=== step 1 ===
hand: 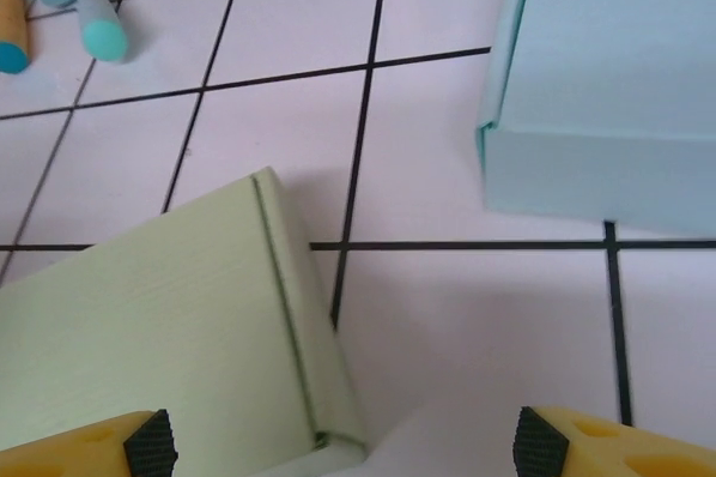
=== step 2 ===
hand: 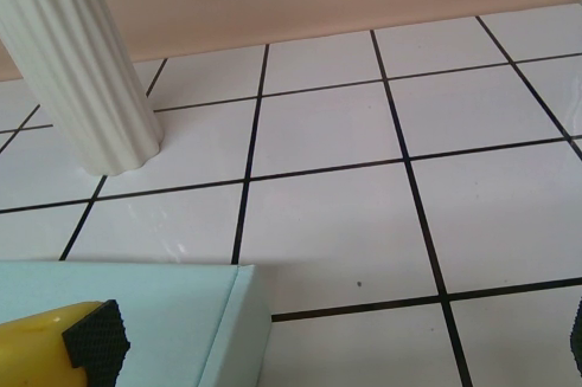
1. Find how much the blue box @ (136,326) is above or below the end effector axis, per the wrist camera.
Shift 6cm down to line up.
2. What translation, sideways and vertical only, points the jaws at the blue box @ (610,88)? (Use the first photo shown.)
It needs 8cm right and 6cm up.
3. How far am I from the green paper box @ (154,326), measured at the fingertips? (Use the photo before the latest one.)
10cm away.
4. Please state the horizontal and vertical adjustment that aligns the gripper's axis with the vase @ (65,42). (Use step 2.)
Translate 15cm left and 1cm up.
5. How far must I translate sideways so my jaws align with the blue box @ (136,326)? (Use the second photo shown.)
My estimate is 7cm left.
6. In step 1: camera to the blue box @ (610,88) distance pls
14cm.
